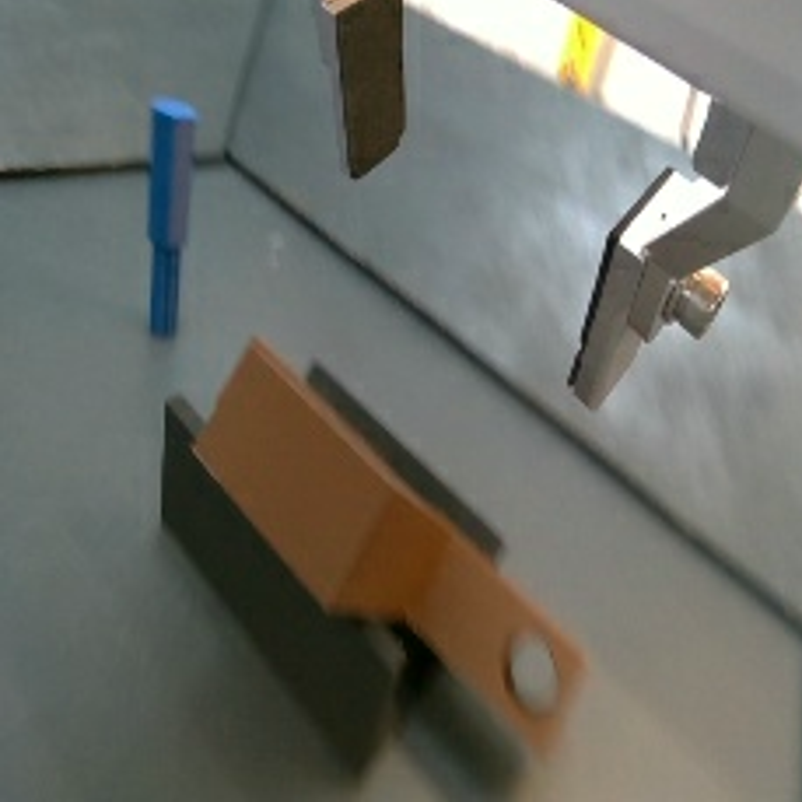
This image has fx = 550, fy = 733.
How wide must the gripper open to fit around the brown T-shaped wooden block?
Options: 0.013 metres | 0.024 metres | 0.043 metres

0.043 metres

